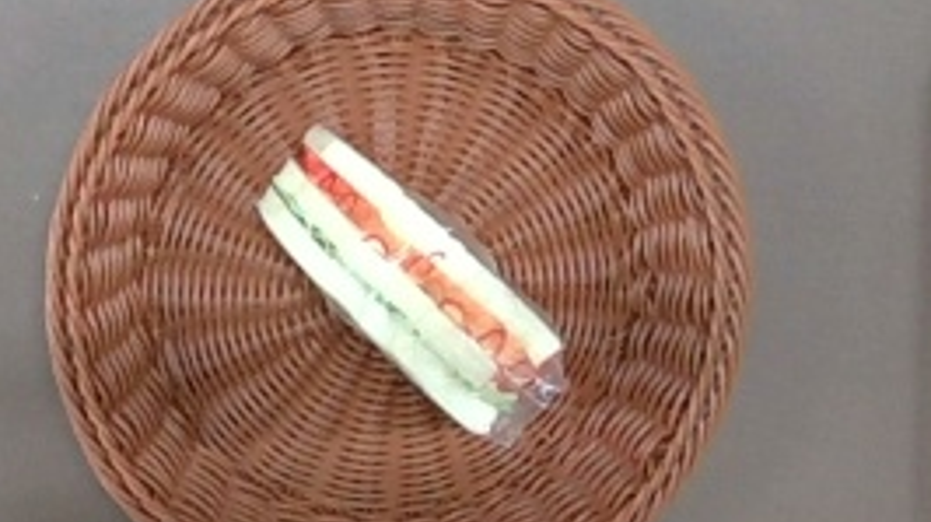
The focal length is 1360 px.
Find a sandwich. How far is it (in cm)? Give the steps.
Location: (414, 285)
Endpoints: (366, 333), (456, 240)
Size in pixels = √((456 - 366)² + (333 - 240)²) = 129 px
Real size ≈ 5.0 cm
Depth = focal length · real size / size in pixels = 1360 · 5.0 / 129 = 52.7 cm
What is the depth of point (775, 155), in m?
0.608
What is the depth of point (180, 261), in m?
0.600
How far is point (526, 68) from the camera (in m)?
0.582
